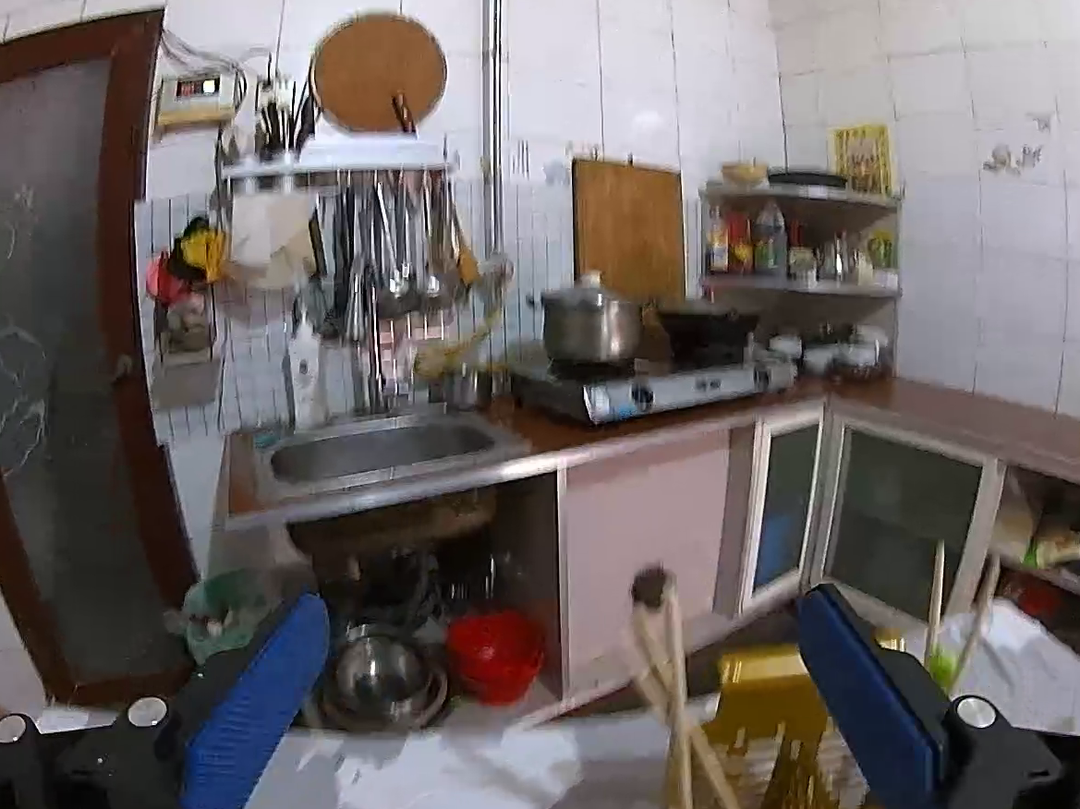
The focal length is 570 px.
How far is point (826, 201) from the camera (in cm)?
169.2
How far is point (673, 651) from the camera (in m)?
0.23
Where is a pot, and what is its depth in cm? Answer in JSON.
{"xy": [593, 326], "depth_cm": 128.7}
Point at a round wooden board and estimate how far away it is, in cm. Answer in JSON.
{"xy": [377, 54], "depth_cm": 119.1}
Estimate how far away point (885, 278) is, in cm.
172.5
